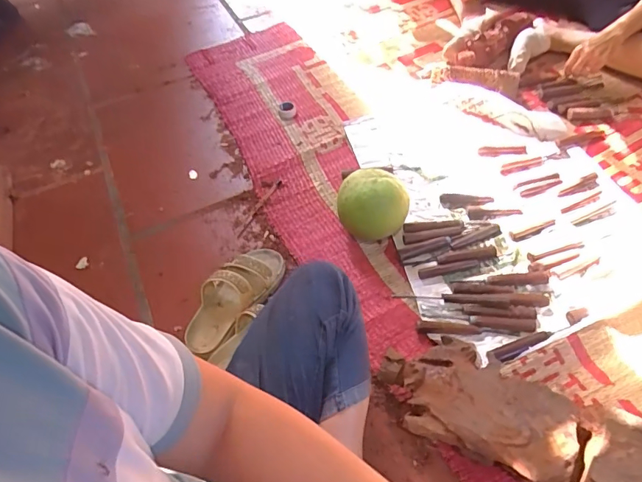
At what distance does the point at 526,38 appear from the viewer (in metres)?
1.088

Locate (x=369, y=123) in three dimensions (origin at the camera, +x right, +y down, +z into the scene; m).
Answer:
(0.117, -0.284, 1.052)

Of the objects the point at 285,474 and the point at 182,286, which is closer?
the point at 285,474

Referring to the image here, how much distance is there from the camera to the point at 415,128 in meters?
1.032

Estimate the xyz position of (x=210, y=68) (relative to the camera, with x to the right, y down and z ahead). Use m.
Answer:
(-0.327, -0.512, 1.291)

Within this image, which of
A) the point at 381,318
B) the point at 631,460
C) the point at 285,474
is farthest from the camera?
the point at 381,318

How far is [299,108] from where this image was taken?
112.1 cm

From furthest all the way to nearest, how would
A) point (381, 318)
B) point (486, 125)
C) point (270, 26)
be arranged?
point (270, 26), point (486, 125), point (381, 318)

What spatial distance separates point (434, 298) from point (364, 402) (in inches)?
11.87

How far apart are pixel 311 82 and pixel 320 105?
82 millimetres

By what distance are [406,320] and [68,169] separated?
865mm

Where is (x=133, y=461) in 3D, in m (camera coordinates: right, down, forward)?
(-0.102, 0.120, 0.236)

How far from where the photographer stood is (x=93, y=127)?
115.7cm

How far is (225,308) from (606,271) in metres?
0.676

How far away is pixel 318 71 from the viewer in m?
1.224

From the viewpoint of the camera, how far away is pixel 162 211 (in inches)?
37.16

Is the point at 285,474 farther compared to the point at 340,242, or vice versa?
the point at 340,242

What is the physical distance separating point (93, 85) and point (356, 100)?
76.4 cm

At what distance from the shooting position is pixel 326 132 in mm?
1081

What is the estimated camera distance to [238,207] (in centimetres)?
94.3

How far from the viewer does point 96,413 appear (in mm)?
218

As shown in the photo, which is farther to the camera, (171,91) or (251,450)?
(171,91)

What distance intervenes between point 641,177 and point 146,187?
1080mm
